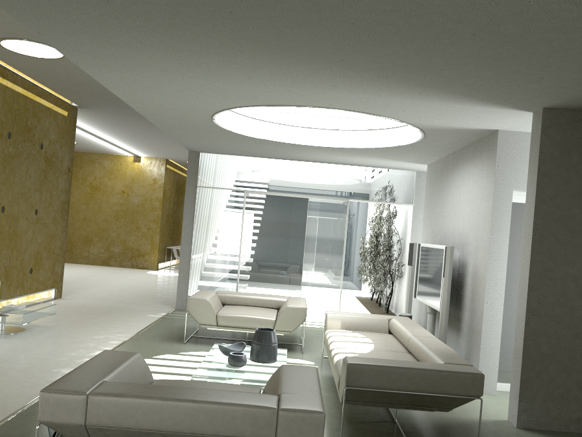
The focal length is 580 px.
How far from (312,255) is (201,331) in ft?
8.62

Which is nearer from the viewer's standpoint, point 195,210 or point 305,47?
point 305,47

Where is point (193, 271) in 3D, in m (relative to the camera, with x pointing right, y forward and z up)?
(-1.65, 9.83, -0.90)

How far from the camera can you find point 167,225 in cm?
1794

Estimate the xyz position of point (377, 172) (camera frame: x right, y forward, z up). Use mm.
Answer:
(1485, 9849, 794)

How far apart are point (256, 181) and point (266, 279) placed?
169 cm

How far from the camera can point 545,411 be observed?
188 inches

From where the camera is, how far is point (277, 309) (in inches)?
308

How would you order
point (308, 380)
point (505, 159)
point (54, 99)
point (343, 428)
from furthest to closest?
point (54, 99) → point (505, 159) → point (343, 428) → point (308, 380)

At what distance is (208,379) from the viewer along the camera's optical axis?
479 centimetres

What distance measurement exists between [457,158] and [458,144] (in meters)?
0.39

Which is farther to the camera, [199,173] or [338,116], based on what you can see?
[199,173]

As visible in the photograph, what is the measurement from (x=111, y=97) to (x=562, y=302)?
706 centimetres

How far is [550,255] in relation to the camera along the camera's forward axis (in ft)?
15.7

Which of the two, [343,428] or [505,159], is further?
[505,159]

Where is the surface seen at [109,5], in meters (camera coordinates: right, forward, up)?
(-1.05, 3.39, 1.23)

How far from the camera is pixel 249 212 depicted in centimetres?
981

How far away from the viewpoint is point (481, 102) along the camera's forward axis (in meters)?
4.84

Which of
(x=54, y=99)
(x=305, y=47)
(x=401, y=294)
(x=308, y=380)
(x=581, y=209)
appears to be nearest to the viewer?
(x=308, y=380)

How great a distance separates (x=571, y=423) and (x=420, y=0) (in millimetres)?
3783

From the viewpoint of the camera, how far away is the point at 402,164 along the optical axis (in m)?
9.27

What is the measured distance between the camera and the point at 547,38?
3.27m

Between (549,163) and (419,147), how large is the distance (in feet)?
8.92
